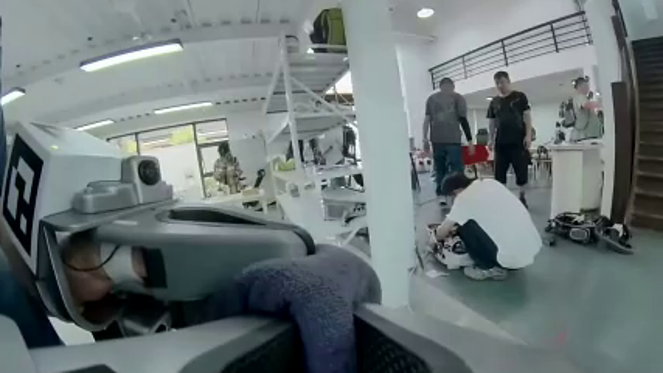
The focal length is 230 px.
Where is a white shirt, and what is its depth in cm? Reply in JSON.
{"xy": [485, 202], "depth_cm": 122.6}
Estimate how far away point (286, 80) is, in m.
1.389
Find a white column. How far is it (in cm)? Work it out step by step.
Position in the image: (381, 114)
Edges: (359, 126), (406, 120)
Span in pixels = √((406 − 359)² + (126 − 120)²) = 47 px
True span ≈ 30.1 cm
Distance = focal length × true span / span in pixels = 230 × 30.1 / 47 = 147.3 cm
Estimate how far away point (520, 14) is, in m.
4.326
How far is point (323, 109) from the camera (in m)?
1.585
